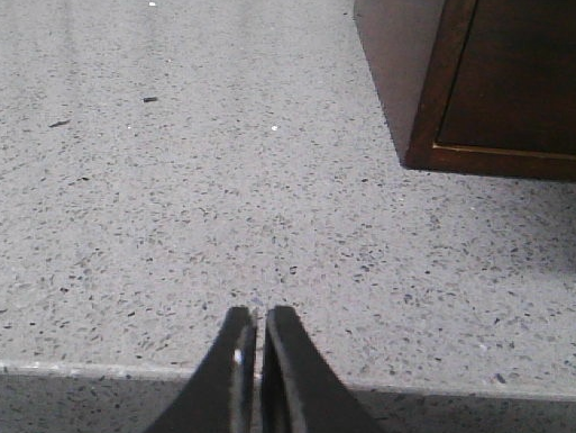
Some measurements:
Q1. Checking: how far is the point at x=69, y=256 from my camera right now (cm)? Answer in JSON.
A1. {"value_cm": 20.0}

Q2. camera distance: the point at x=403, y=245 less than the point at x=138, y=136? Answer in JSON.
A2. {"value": true}

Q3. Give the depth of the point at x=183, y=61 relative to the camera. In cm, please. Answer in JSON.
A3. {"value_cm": 35.9}

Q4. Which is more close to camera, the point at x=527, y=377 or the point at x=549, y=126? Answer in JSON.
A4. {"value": "point at x=527, y=377"}

